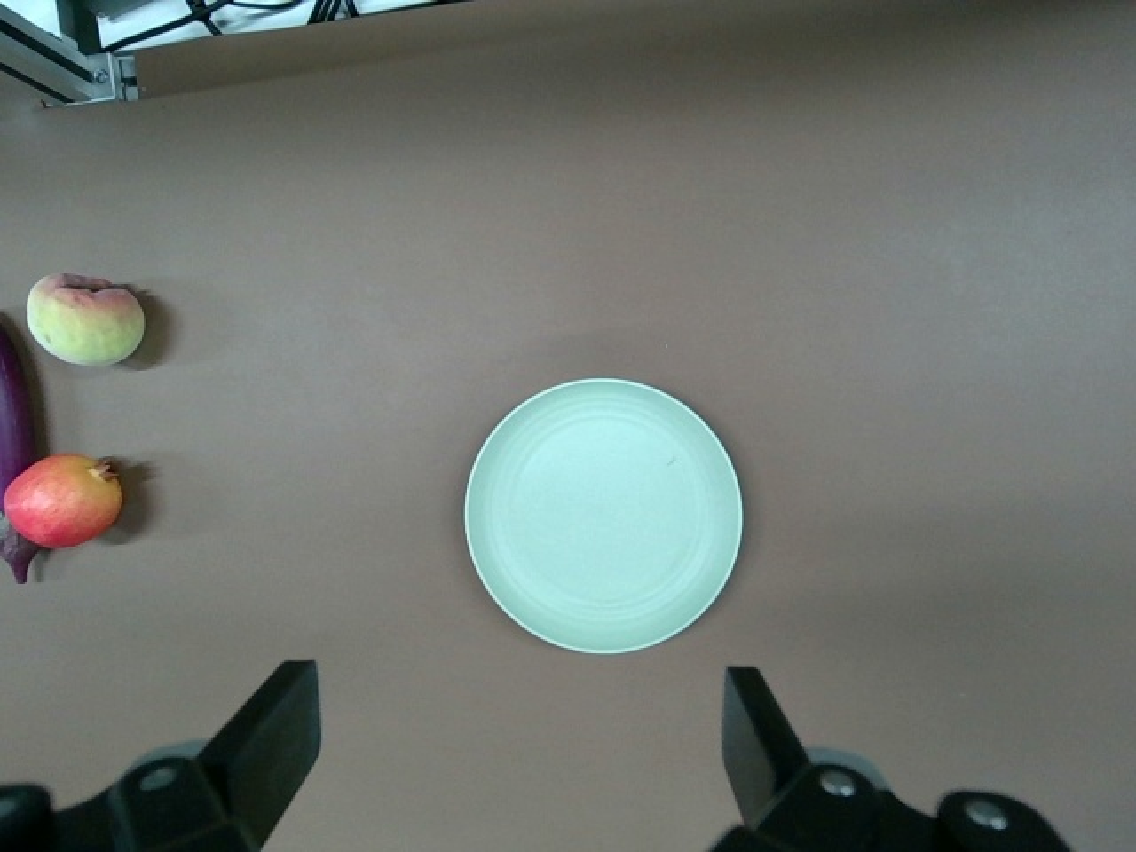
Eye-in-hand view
To protect a centred gripper from the fruit at <89, 320>, on which side should a bumper pad go, left or right? left
Would the gripper need to open less wide for the green plate at <606, 496> than for the fruit at <89, 320>? no
At the same distance, could all of the fruit at <89, 320> be captured in a frame sized to just contain the green plate at <606, 496>? yes
If the camera swivels sideways, in which direction, left or right, does the eggplant at <18, 425> get centred before it is lost? left
Suppose the fruit at <89, 320> gets flicked horizontally so it leaves the picture as soon as possible. Does it go right or left? left
